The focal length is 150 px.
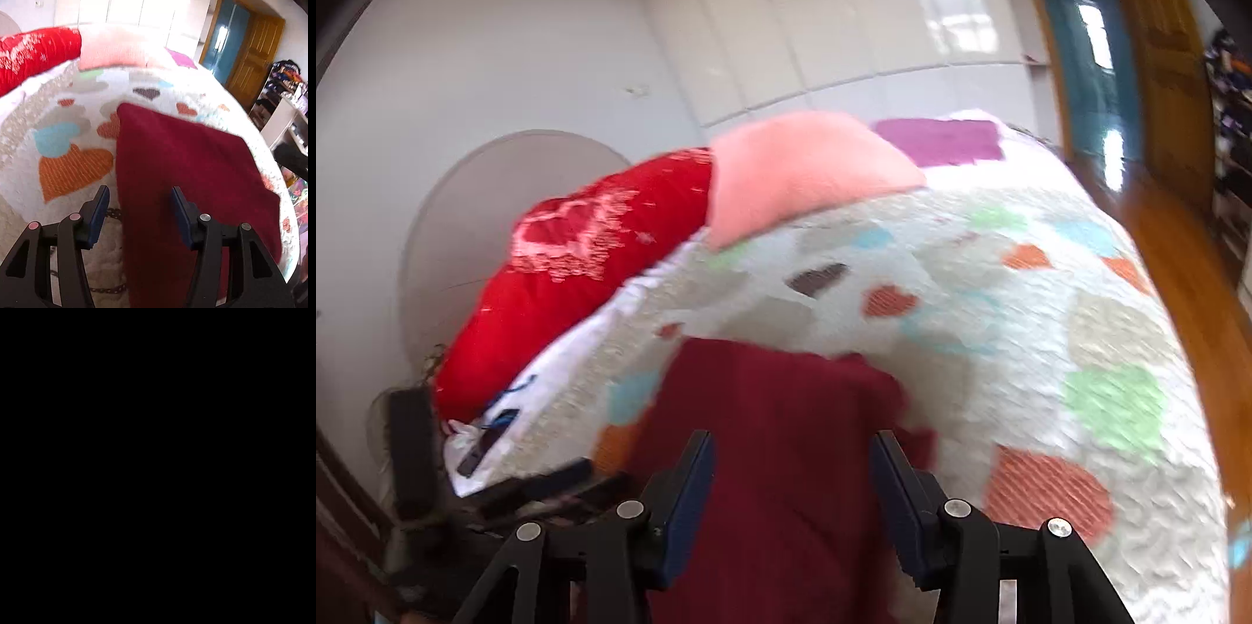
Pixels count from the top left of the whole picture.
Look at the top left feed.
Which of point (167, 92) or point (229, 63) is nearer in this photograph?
point (167, 92)

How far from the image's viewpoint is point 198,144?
180 millimetres

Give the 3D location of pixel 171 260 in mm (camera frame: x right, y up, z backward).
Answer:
(16, -86, -95)

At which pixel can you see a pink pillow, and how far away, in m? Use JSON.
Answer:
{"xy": [112, 52], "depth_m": 0.414}

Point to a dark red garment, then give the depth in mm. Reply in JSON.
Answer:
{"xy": [183, 170], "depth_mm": 148}

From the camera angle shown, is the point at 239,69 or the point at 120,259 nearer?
the point at 120,259

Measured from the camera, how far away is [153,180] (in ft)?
0.445

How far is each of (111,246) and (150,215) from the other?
0.213 ft

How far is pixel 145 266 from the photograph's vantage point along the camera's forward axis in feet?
0.296

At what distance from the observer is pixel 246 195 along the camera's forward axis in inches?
5.64

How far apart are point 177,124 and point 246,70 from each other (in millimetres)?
3057

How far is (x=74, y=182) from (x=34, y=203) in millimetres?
65

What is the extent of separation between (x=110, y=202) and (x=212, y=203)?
0.115 m

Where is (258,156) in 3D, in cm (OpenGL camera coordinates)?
(27.0, -0.6, -30.7)

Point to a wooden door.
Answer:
[252,54]

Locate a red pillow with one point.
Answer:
(10,66)

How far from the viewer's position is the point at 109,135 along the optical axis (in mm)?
238

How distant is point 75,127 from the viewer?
0.763ft

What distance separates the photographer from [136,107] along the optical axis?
0.198 m

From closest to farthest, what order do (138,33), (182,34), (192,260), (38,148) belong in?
(192,260) → (38,148) → (138,33) → (182,34)

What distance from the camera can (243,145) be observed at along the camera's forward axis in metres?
0.197
